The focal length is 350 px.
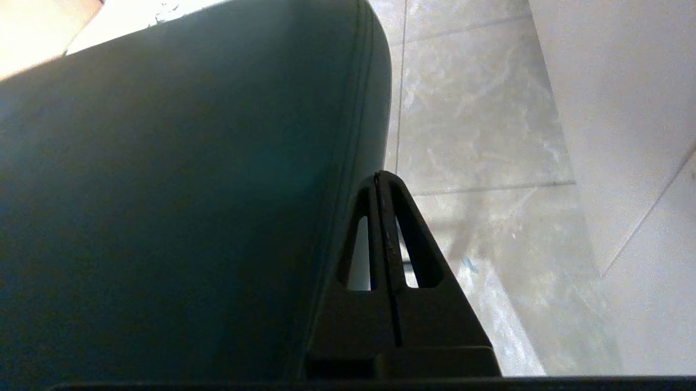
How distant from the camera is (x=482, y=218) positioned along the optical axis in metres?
0.72

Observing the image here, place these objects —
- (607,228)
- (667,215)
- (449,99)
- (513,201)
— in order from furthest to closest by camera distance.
(449,99)
(513,201)
(607,228)
(667,215)

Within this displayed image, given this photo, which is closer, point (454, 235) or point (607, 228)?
point (607, 228)

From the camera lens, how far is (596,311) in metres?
0.56

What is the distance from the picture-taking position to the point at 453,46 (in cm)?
103.3

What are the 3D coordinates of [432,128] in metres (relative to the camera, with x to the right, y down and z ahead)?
(0.211, -0.174, 0.894)

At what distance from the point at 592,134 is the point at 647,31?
0.668 ft

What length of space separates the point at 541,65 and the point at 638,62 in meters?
0.63

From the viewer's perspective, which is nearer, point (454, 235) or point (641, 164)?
point (641, 164)

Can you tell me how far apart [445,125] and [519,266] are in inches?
15.67

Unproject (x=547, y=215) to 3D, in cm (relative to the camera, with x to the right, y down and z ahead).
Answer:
(38.5, 3.6, 67.7)

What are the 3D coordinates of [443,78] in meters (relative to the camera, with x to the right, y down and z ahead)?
(0.261, -0.330, 0.975)

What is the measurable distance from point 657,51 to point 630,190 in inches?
5.85

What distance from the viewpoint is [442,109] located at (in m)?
0.91

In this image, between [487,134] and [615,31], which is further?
[487,134]

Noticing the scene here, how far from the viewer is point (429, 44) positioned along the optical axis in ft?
3.53

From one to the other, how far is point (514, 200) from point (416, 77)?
1.587 ft

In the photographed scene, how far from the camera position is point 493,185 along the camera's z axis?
29.57 inches

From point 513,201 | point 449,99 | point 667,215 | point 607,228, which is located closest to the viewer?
point 667,215

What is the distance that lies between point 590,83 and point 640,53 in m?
0.16

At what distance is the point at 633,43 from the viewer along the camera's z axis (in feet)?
1.10

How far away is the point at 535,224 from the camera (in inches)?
26.66

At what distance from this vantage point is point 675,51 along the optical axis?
0.27 m
